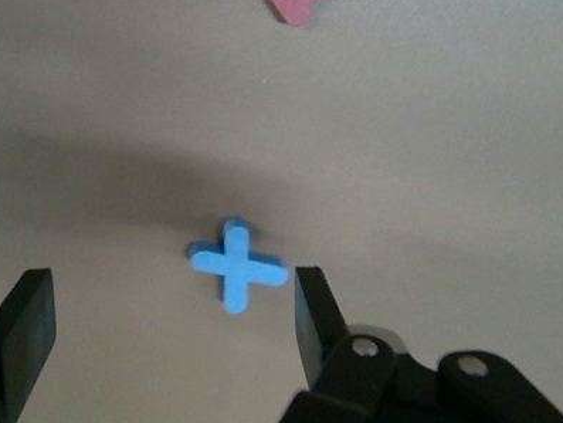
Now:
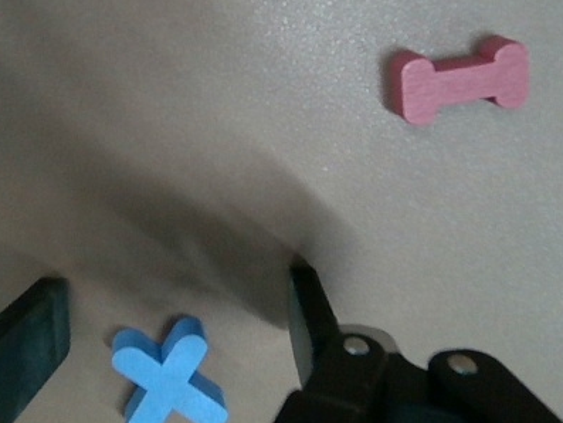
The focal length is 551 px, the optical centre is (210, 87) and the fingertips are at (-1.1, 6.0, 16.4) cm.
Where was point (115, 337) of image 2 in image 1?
[190, 250]
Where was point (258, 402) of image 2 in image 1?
[306, 255]
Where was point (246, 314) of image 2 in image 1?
[266, 202]
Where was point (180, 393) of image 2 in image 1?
[248, 269]
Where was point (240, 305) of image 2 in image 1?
[259, 196]
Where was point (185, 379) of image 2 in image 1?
[245, 257]
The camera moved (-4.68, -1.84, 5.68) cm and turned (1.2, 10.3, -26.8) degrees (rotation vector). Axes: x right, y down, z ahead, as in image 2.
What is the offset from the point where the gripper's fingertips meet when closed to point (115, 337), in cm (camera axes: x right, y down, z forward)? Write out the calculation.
In image 1: (190, 250)
Lens distortion: small
Without the rotation = (190, 250) rotated by (-1.2, -10.3, 26.8) degrees = (14, 217)
Shift in y = 217 - 337 = -120 px
Pixels from centre = 217 - 87 = 130 px
Depth = (focal length * move down - pixels from centre * move ahead) / shift = (551 * (-1.84) - 130 * 5.68) / (-120) = (-1013.84 - 738.4) / (-120) = -1752.24 / (-120) = 14.6 cm
Right of the camera = (x - centre x) * depth / focal length = (115 - 210) * 14.6 / 551 = -2.5 cm
Down from the camera = (y - centre y) * depth / focal length = (337 - 87) * 14.6 / 551 = 6.6 cm
Offset = (right, down, depth) - fingertips = (-2.5, 6.6, 14.6) - (-1.1, 6.0, 16.4) = (-1.4, 0.6, -1.8) cm
Is that point where the fingertips would close? yes
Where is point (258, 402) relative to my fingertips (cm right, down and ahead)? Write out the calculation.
In image 1: (306, 255)
Lens distortion: small
Without the rotation = (306, 255) rotated by (-1.2, -10.3, 26.8) degrees = (121, 270)
Shift in x = 121 - 258 = -137 px
Pixels from centre = 121 - 210 = -89 px
Depth = (focal length * move right - pixels from centre * move ahead) / shift = (551 * (-4.68) - (-89) * 5.68) / (-137) = (-2578.68 - (-505.52)) / (-137) = -2073.16 / (-137) = 15.1 cm
Right of the camera = (x - centre x) * depth / focal length = (258 - 210) * 15.1 / 551 = 1.3 cm
Down from the camera = (y - centre y) * depth / focal length = (402 - 87) * 15.1 / 551 = 8.6 cm
Offset = (right, down, depth) - fingertips = (1.3, 8.6, 15.1) - (-1.1, 6.0, 16.4) = (2.4, 2.6, -1.3) cm
Is that point where the fingertips would close? no
